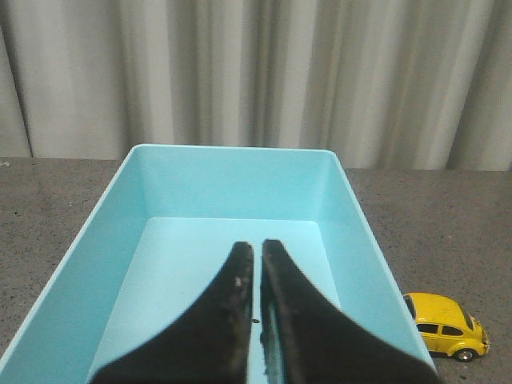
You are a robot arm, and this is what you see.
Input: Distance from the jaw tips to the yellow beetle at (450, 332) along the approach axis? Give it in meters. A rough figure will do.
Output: 0.18 m.
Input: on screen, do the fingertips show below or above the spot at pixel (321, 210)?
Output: Below.
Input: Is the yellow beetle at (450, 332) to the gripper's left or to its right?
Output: Right.
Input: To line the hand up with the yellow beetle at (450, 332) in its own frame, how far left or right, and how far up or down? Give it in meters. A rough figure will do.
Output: 0.17 m right; 0.18 m down.
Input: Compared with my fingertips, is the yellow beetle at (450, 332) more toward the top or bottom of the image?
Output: Bottom.
